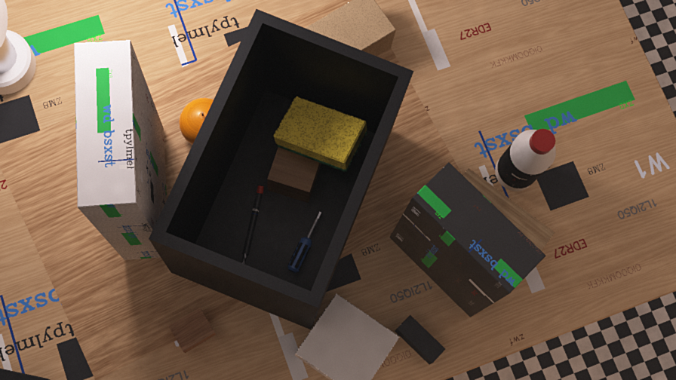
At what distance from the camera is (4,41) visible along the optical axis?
1.19m

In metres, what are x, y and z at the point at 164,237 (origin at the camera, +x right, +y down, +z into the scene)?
(-0.190, 0.053, 1.009)

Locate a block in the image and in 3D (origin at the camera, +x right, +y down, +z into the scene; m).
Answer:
(293, 175), at (-0.059, -0.019, 1.201)

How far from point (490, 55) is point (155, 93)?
0.48 meters

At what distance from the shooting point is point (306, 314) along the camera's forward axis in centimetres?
108.8

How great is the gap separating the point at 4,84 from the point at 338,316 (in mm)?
546

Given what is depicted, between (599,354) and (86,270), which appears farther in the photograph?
(599,354)

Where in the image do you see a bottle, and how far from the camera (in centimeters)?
(526, 159), 117.3 centimeters

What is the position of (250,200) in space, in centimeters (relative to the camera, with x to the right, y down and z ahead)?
(-11.8, 1.5, 124.8)

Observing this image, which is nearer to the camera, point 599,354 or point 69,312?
point 69,312

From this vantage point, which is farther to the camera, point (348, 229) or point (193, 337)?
point (193, 337)

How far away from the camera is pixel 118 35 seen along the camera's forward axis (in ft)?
4.27

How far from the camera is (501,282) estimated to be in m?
1.02

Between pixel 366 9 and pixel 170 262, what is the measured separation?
440 mm

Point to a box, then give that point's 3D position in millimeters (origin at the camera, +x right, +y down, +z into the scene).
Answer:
(346, 343), at (11, 197, 1179)

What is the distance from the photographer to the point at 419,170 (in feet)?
4.19

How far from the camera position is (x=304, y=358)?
1171mm

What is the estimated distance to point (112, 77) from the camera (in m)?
0.97

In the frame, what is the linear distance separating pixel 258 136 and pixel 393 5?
11.07 inches

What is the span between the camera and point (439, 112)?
1302 millimetres
